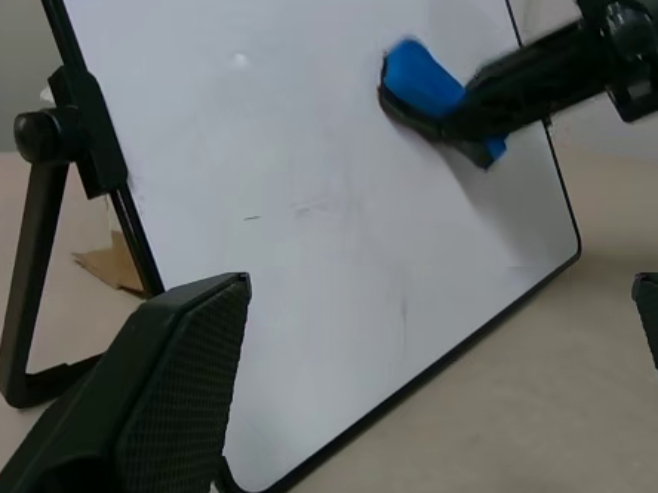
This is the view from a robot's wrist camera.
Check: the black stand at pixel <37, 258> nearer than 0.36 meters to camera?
Yes.

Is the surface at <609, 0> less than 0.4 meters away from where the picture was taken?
Yes.

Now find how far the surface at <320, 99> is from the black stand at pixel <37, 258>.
About 0.114 meters.

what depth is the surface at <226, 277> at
About 0.099 meters.

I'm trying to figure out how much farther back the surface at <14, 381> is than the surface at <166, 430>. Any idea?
About 0.153 meters.

